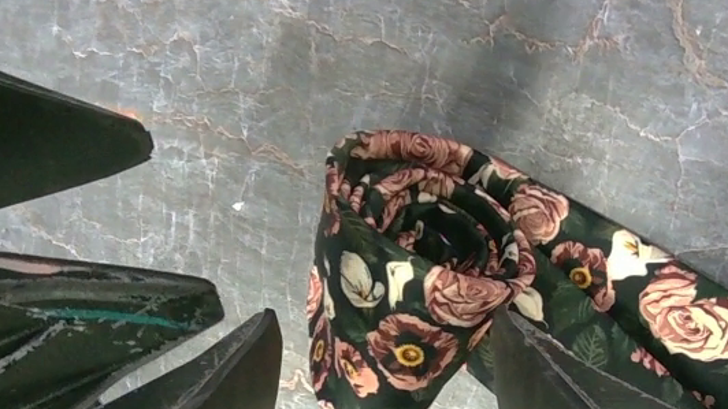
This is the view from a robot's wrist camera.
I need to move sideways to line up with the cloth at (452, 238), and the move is 2 centimetres to the right.
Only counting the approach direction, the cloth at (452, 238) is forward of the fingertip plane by 4 centimetres.
